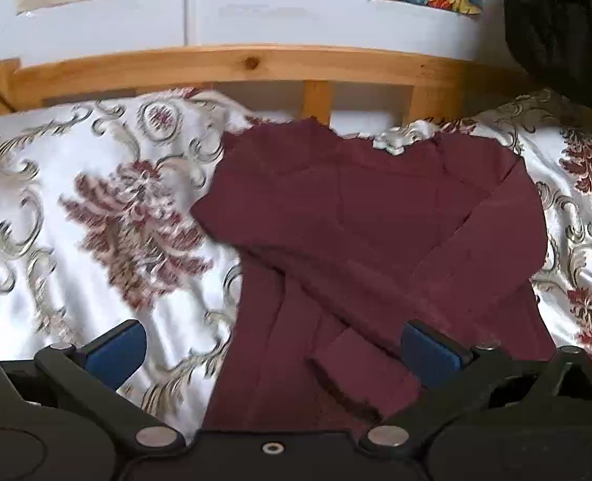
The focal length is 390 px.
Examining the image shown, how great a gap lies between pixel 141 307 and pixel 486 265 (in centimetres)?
37.5

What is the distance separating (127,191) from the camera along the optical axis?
40.7 centimetres

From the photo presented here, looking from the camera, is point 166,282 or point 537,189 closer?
point 166,282

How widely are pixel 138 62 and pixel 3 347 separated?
0.44 metres

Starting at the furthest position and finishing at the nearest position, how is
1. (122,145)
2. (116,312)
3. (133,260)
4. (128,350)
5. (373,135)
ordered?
(373,135) > (122,145) > (133,260) > (116,312) > (128,350)

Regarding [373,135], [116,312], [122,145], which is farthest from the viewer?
[373,135]

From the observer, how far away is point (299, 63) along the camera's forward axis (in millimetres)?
555

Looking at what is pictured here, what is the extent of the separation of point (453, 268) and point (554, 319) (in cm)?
14.2

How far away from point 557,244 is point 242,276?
418 mm

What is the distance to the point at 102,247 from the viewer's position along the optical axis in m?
0.34

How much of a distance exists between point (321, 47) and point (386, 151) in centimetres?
18.8

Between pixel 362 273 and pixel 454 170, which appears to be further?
pixel 454 170

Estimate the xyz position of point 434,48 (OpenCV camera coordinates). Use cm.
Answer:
(26.1, -35.1, 63.8)

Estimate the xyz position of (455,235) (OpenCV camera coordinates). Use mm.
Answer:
(188, -5, 440)

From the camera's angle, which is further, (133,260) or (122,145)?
(122,145)

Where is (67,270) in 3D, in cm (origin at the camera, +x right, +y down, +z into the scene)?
(-20.1, 2.8, 30.7)

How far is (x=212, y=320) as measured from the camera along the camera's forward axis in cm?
36.5

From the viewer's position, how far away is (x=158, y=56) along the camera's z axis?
0.51 m

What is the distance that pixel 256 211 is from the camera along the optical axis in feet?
1.46

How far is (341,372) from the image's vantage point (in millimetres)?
324

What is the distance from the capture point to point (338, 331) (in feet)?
1.18

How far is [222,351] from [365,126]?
18.39 inches

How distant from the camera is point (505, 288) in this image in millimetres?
404
